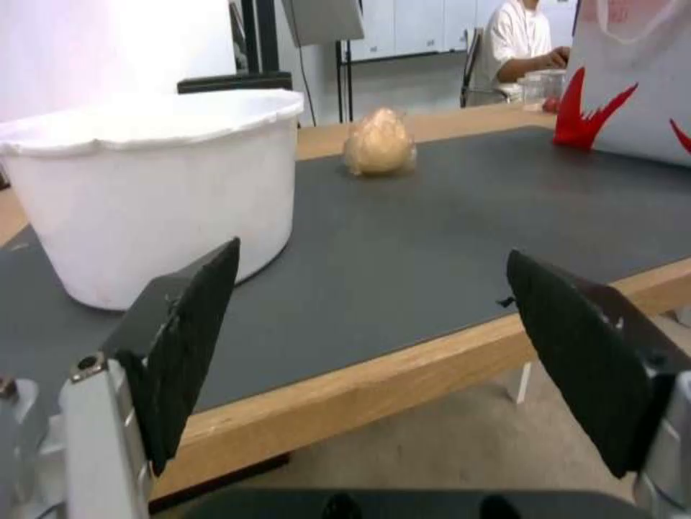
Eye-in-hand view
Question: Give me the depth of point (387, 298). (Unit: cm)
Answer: Somewhere near 26.3 cm.

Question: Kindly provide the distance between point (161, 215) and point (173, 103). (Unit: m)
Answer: ~0.207 m

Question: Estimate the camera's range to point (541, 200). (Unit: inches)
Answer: That's 15.3 in.

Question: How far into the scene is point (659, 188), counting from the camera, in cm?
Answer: 40.2 cm.

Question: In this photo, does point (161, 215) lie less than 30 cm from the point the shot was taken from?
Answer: Yes

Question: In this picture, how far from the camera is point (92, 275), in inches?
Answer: Somewhere near 9.6 in.

